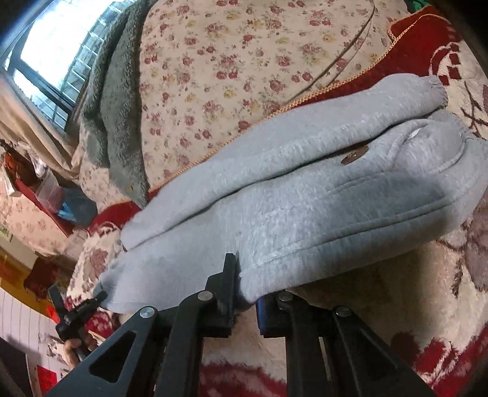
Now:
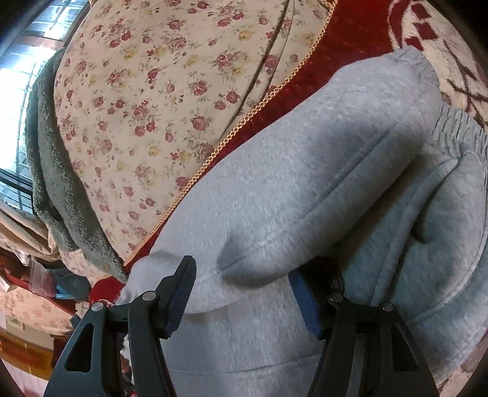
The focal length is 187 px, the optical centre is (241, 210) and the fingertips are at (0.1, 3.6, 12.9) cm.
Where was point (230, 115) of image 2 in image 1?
[301, 88]
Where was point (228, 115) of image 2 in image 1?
[299, 87]
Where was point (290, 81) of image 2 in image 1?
[351, 81]
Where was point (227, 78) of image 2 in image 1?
[307, 63]
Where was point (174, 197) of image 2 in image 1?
[230, 136]
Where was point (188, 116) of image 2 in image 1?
[268, 78]
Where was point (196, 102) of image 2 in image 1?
[278, 70]
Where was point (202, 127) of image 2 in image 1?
[276, 89]
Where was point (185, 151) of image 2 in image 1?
[256, 102]
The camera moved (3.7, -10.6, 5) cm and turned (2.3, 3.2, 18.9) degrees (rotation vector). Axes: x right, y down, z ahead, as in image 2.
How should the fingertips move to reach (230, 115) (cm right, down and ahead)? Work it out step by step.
Match in image 1: (301, 88)
Lens distortion: too large to triangulate
Depth by eye: about 26.6 cm
Right of the camera: about -1.7 cm
Down from the camera: about -14.9 cm
Offset = (right, down, depth) - fingertips = (-1.7, -14.9, 26.6) - (0.1, 3.6, 12.9) = (-1.8, -18.5, 13.7) cm
Between the fingers? no
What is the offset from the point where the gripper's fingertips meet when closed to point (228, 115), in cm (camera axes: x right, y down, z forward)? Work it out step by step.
Match in image 1: (299, 87)
Lens distortion: too large to triangulate
Depth by eye: about 26.7 cm
Right of the camera: about -2.0 cm
Down from the camera: about -14.9 cm
Offset = (right, down, depth) - fingertips = (-2.0, -14.9, 26.7) - (0.1, 3.6, 12.9) = (-2.1, -18.5, 13.8) cm
Between the fingers? no
